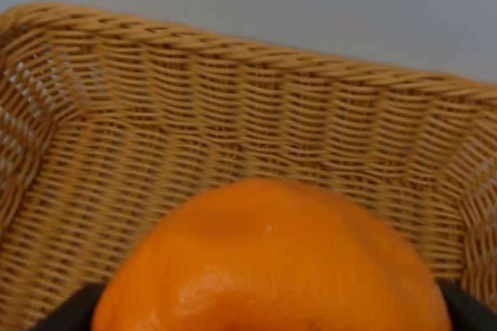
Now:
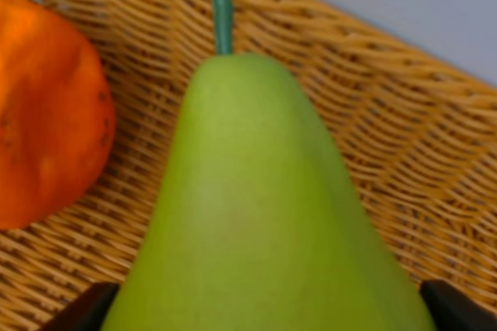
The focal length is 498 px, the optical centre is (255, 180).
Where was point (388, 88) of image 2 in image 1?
[294, 81]
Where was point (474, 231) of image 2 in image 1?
[411, 183]
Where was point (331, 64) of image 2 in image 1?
[251, 75]
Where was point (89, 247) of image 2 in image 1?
[115, 246]
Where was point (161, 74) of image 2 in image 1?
[150, 121]
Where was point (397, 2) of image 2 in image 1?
[279, 23]
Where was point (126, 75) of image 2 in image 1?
[127, 128]
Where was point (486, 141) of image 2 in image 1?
[376, 100]
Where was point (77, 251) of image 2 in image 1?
[106, 250]
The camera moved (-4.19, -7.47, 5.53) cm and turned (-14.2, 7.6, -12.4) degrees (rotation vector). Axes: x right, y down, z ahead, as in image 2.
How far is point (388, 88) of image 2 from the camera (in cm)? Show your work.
In image 1: (294, 81)
Lens distortion: small
With the camera's turn undone = (294, 81) rotated by (14.2, -7.6, 12.4) degrees = (265, -51)
Parallax in y = -51 - 88 = -139 px
Pixels from centre = -51 - 180 = -231 px
Depth = (focal length * move down - pixels from centre * move ahead) / parallax = (498 * (-7.47) - (-231) * 5.53) / (-139) = (-3720.06 - (-1277.43)) / (-139) = -2442.63 / (-139) = 17.6 cm
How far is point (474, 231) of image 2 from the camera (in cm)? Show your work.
In image 1: (411, 183)
Lens distortion: small
With the camera's turn undone = (411, 183) rotated by (14.2, -7.6, 12.4) degrees = (353, 86)
Parallax in y = 86 - 231 = -145 px
Pixels from centre = 86 - 180 = -94 px
Depth = (focal length * move down - pixels from centre * move ahead) / parallax = (498 * (-7.47) - (-94) * 5.53) / (-145) = (-3720.06 - (-519.82)) / (-145) = -3200.24 / (-145) = 22.1 cm
